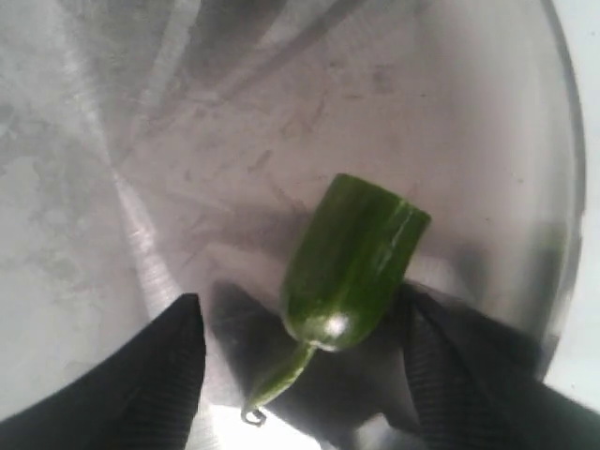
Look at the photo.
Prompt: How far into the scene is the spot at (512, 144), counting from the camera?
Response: 13 centimetres.

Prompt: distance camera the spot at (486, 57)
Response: 13 centimetres.

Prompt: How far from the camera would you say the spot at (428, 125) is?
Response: 13 centimetres.

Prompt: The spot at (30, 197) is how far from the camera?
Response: 14 centimetres.

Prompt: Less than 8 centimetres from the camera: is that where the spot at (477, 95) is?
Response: No.

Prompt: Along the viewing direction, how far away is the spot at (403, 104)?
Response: 13 centimetres.

